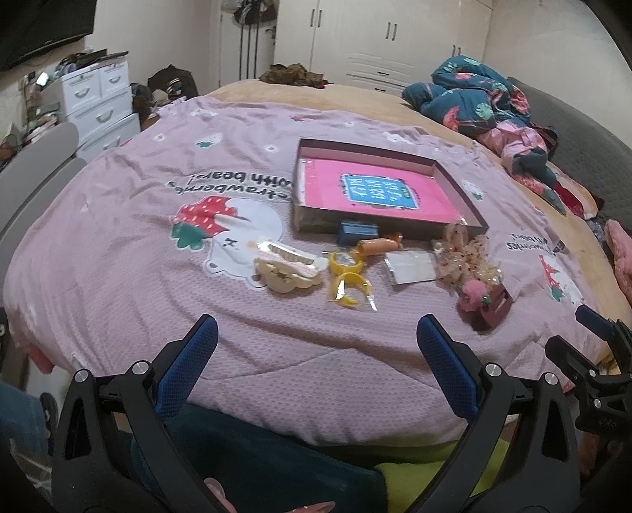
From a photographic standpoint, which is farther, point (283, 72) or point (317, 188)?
point (283, 72)

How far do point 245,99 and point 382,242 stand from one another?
900mm

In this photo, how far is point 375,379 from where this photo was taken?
18.6 cm

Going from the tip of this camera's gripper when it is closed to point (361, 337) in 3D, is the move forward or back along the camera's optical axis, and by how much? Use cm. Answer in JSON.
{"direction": "forward", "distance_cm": 7.3}

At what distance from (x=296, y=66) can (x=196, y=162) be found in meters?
1.307

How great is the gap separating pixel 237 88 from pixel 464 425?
1455 mm

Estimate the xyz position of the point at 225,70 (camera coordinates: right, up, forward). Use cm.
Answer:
(-123.8, 248.1, 248.7)

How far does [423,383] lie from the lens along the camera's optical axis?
0.184 meters

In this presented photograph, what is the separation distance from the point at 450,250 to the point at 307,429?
0.851 feet

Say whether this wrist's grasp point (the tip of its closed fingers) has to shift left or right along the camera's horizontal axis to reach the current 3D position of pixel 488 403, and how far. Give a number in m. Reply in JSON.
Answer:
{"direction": "right", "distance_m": 0.051}

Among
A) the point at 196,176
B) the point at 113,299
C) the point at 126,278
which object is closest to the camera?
the point at 113,299

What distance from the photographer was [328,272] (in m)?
0.259

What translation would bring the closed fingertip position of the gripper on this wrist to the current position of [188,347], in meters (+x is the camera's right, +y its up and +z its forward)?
(-0.049, -0.002, -0.051)

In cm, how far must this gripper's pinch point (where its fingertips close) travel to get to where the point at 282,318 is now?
9.1

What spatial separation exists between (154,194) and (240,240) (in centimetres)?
19.3

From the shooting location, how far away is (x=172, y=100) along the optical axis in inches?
53.24

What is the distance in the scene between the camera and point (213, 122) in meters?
0.535

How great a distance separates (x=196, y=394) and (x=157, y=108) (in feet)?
6.046

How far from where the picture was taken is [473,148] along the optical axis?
72.2 cm

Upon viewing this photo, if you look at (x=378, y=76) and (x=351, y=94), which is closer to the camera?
(x=351, y=94)

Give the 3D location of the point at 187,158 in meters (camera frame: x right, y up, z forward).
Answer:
(-0.244, 0.177, 0.395)

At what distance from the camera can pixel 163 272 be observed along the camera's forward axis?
0.744 ft

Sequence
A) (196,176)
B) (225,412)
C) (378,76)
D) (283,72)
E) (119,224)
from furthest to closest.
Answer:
(378,76) → (283,72) → (196,176) → (119,224) → (225,412)

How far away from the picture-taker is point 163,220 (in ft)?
0.910

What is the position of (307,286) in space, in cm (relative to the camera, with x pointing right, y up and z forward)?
(-0.7, -3.4, 23.6)

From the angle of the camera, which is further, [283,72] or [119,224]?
[283,72]

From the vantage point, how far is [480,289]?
0.225 meters
